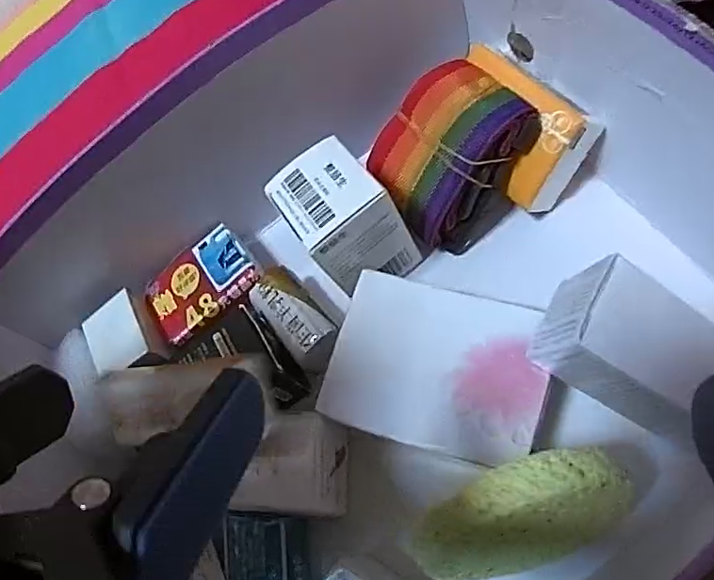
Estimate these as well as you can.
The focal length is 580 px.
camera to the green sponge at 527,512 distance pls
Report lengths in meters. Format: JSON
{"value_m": 0.185}

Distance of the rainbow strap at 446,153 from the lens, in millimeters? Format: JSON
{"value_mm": 251}

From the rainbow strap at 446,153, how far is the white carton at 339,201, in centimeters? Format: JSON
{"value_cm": 5.6}

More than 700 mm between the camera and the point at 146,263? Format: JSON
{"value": false}

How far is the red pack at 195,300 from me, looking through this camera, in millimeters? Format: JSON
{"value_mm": 288}

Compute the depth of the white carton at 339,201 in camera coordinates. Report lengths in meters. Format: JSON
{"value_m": 0.234}

